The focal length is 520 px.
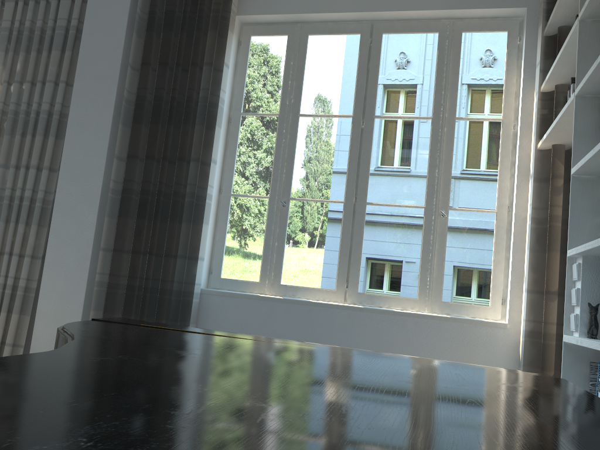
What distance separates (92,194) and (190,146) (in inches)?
31.1

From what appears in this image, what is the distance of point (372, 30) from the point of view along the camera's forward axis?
366 centimetres

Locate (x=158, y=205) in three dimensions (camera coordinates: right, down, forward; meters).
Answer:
(-0.98, -0.18, 3.59)

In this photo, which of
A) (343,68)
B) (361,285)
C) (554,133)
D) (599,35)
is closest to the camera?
(599,35)

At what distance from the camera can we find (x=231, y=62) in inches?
149

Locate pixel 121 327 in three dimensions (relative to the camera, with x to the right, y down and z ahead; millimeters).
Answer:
(-493, 264, 1435)

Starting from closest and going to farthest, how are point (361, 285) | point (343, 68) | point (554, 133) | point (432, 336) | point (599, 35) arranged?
1. point (599, 35)
2. point (554, 133)
3. point (432, 336)
4. point (361, 285)
5. point (343, 68)

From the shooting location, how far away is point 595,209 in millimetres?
2282

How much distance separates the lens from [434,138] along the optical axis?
11.3 feet

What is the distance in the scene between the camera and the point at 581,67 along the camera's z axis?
2378mm

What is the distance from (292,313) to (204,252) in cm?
73

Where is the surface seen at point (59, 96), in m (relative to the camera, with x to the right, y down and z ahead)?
(-1.83, -1.02, 3.95)

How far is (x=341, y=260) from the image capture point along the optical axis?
3.47 meters

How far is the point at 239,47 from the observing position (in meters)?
3.89

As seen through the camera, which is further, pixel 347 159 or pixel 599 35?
pixel 347 159

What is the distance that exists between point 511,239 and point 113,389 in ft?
9.81

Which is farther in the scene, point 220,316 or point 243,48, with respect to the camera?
point 243,48

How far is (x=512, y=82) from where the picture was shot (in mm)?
3367

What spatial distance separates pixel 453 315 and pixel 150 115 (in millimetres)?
2484

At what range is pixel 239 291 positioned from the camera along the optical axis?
363cm

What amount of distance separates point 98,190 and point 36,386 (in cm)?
334

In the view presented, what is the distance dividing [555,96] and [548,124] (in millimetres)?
168

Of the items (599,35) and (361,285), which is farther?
(361,285)
